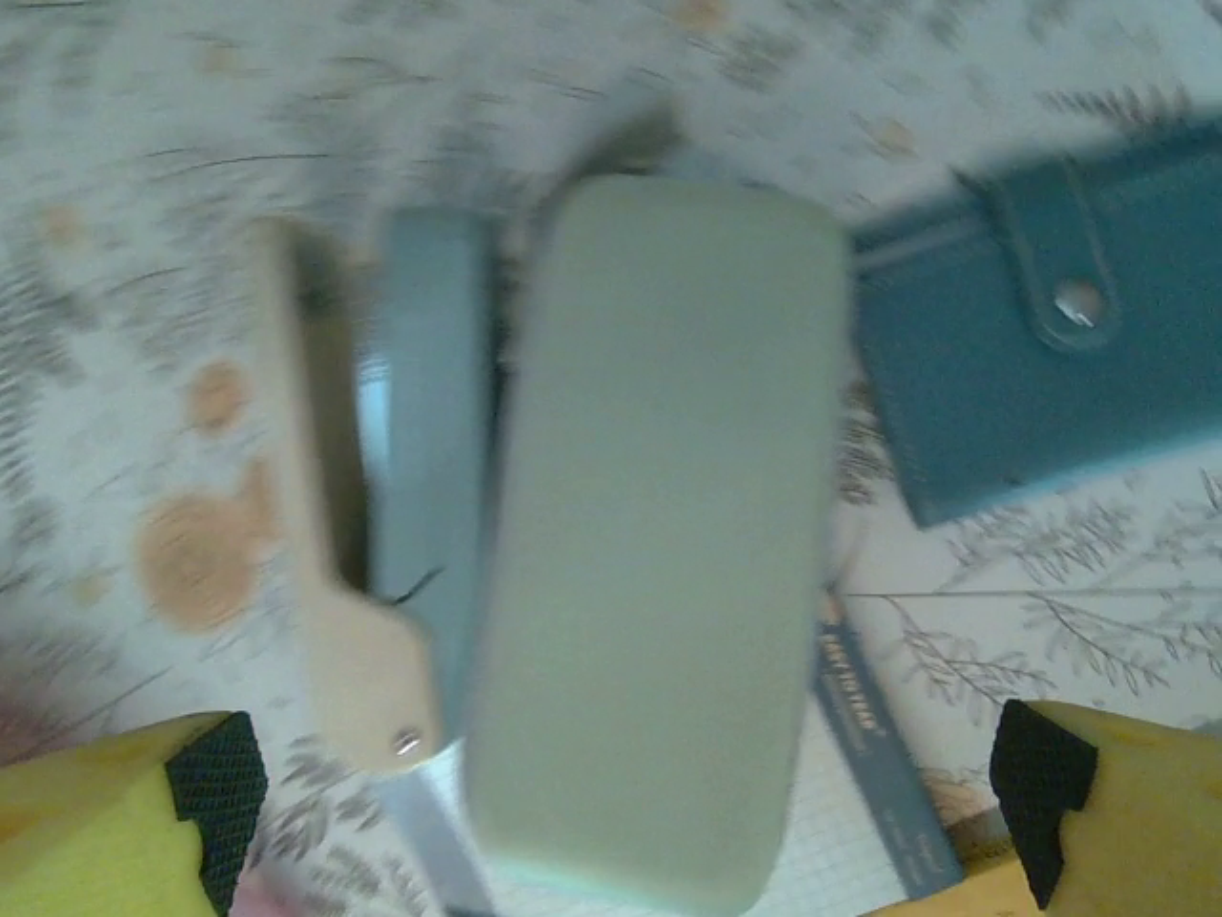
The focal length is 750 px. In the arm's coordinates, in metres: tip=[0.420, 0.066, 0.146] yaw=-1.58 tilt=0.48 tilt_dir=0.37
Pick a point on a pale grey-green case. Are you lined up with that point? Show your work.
Pale grey-green case: pixel (659, 535)
Spot straight below the gripper: (681, 623)
Offset right in the picture ~ -0.005 m
Offset up in the picture ~ 0.018 m
Picture right, in the arm's axes = (cos(yaw), sin(yaw)) = (cos(-1.58), sin(-1.58)) = (-0.009, -1.000)
Picture up, in the arm's axes = (-sin(yaw), cos(yaw)) = (1.000, -0.009)
Move = offset right * picture right + offset up * picture up = -0.005 * (-0.009, -1.000) + 0.018 * (1.000, -0.009) = (0.018, 0.005) m
Goal = tip + move = (0.420, 0.066) + (0.018, 0.005) = (0.438, 0.071) m
Distance to move = sqrt(0.018**2 + 0.005**2) = 0.019 m
Lined up (within 0.02 m)? 0.019 < 0.02, so yes
